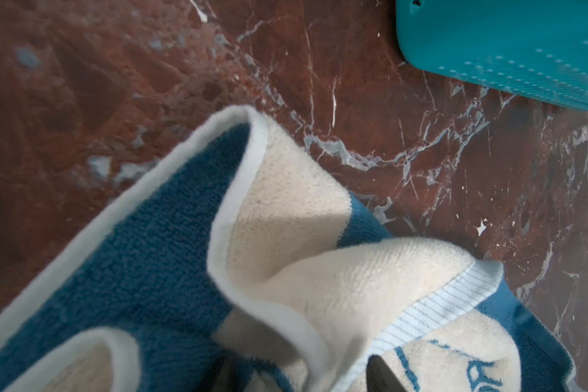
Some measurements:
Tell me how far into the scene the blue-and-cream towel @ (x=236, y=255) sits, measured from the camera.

Approx. 3.3 inches

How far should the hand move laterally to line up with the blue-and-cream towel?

Left 0.7 inches

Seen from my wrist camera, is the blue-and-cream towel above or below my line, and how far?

Up 1.6 inches

